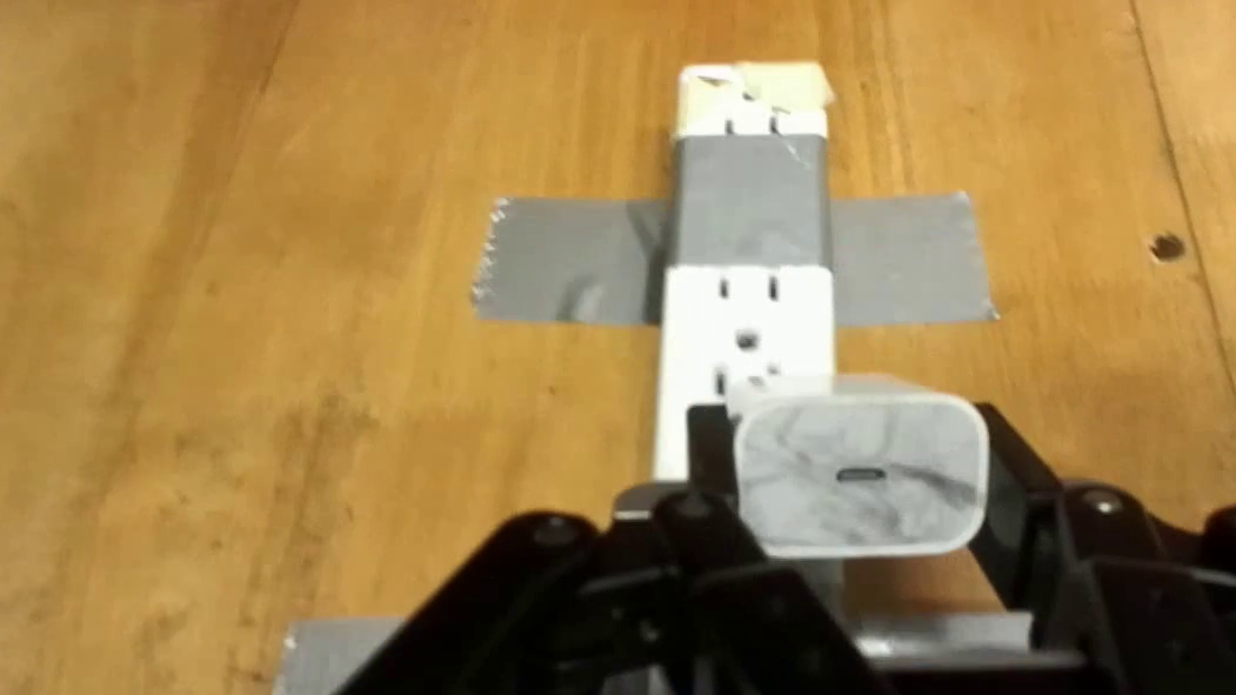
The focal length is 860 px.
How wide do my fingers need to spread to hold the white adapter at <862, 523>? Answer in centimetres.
The white adapter at <862, 523>: about 2.9 cm.
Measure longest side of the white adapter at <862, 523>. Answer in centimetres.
Maybe 4.3 cm.
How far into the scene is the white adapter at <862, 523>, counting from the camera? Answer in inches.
5.9 in or so.
